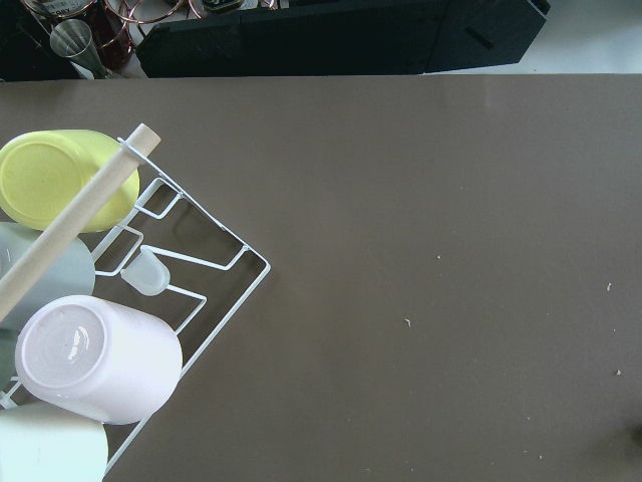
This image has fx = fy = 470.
**Question:** In three-dimensional space, how far apart are the spot at (128, 126) and the spot at (487, 169)?
1: 0.335 m
2: 0.191 m
3: 0.590 m
**Answer:** 1: 0.335 m

**Question:** Could you estimate how far the spot at (348, 381) is from the camera?
1: 0.183 m
2: 0.086 m
3: 0.389 m
4: 0.040 m
**Answer:** 3: 0.389 m

**Question:** Give the depth of the spot at (584, 337) relative to the camera.
1: 0.392 m
2: 0.227 m
3: 0.677 m
**Answer:** 1: 0.392 m

